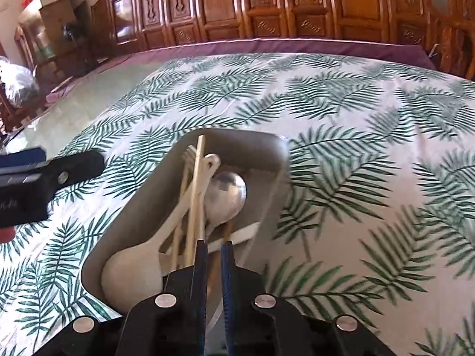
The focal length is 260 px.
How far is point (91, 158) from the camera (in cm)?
14.7
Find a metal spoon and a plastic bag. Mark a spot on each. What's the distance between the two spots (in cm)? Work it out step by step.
Metal spoon: pixel (226, 192), depth ≈ 24.2 cm
Plastic bag: pixel (18, 79), depth ≈ 138.8 cm
Difference in the image plane ≈ 160.1 cm
Depth difference = 138.8 − 24.2 = 114.6 cm
Distance = √(difference in the image plane² + depth difference²) = √(160.1² + 114.6²) = 196.9 cm
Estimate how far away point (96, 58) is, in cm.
167.1
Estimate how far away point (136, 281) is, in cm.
19.9
